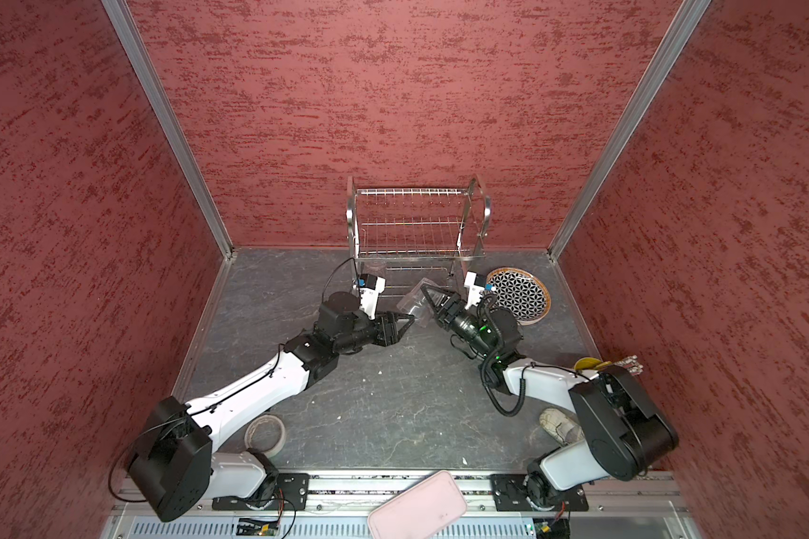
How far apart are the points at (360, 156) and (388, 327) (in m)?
0.546
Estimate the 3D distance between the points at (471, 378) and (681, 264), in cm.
54.4
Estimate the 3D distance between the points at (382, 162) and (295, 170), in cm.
26.1
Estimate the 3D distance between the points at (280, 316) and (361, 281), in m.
0.457
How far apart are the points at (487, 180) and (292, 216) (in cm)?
63.6
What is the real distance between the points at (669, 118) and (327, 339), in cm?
91.4
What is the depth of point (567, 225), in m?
1.159
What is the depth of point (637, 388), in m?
0.483
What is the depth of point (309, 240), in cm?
124.4
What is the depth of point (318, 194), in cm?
107.7
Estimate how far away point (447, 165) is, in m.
1.002
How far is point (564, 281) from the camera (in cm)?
121.9
